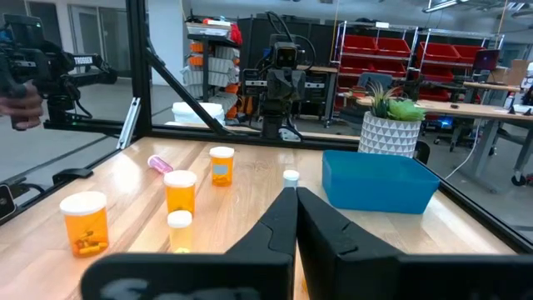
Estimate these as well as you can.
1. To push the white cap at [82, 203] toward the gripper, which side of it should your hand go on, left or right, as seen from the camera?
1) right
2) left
2)
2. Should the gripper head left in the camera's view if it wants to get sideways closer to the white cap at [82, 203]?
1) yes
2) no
1)
